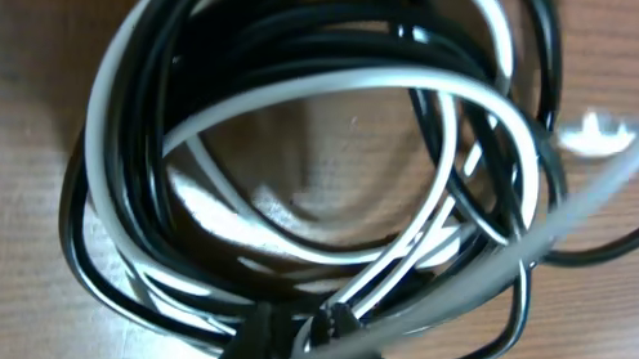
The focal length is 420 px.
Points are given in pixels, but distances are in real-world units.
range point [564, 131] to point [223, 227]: 4.0 inches
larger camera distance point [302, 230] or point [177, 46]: Point [302, 230]
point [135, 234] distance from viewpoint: 3.6 inches
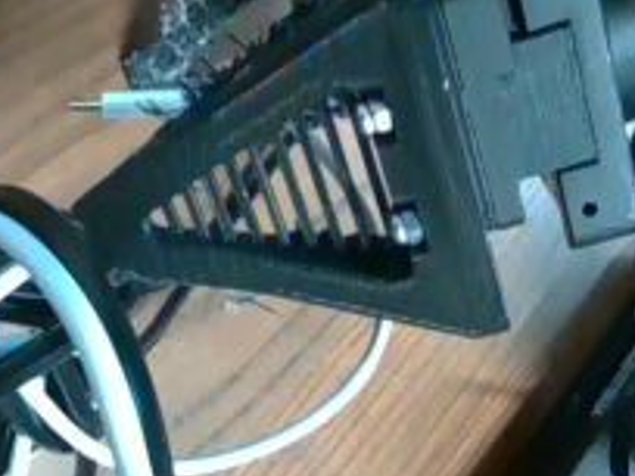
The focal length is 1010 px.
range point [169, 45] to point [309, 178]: 4.5 inches
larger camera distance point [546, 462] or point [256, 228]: Point [546, 462]
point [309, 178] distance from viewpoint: 7.2 inches
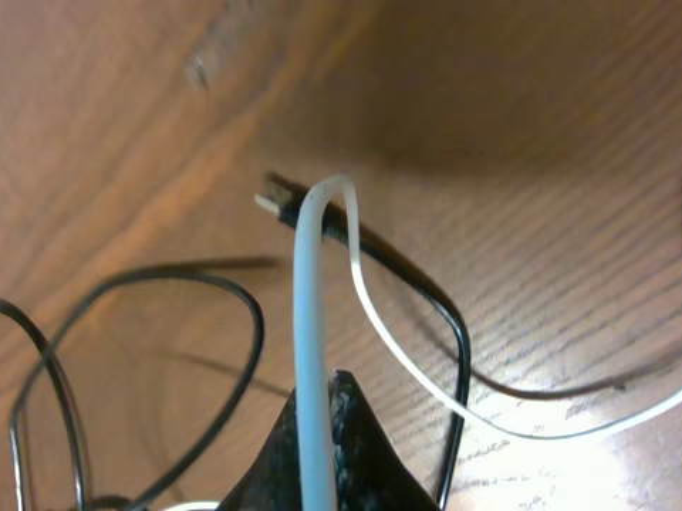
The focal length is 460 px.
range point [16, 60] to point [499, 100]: 9.8 inches
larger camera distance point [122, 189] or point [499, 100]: Point [122, 189]
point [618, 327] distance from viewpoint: 6.5 inches
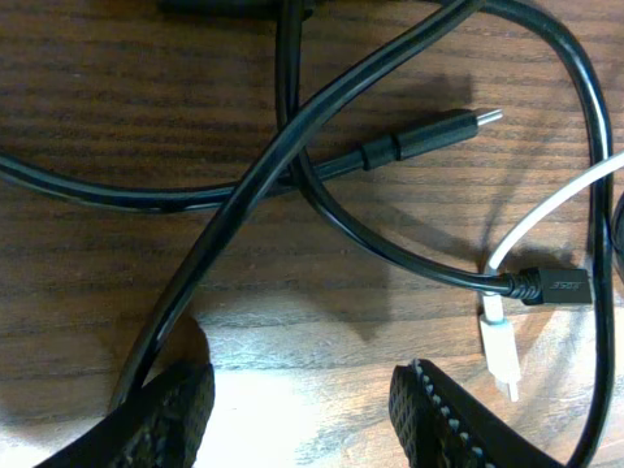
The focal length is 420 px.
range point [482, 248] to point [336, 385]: 2.1 inches
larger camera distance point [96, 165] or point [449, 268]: Point [449, 268]
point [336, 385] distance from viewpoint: 4.3 inches
